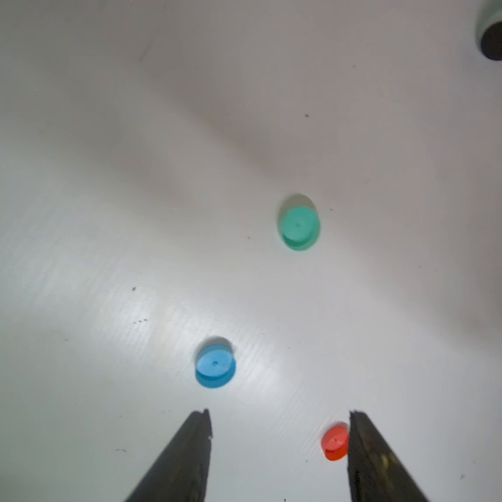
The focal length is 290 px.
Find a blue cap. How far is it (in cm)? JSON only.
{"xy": [214, 361], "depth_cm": 19.2}
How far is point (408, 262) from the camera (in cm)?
22.5
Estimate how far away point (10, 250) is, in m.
0.143
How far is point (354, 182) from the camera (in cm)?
19.2
